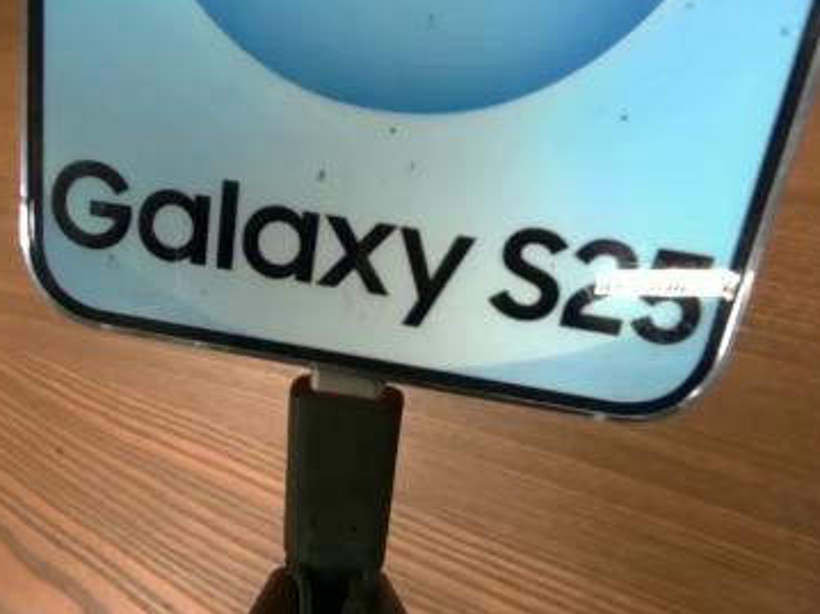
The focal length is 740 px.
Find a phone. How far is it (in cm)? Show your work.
Position in the image: (412, 138)
Edges: (26, 170), (782, 170)
Size in pixels = 782 - 26 = 756 px
Actual size ≈ 7.4 cm
Depth = focal length · actual size / size in pixels = 740 · 7.4 / 756 = 7.2 cm
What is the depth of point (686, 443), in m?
0.309
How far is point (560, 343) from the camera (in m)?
0.075
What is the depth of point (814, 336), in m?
0.298
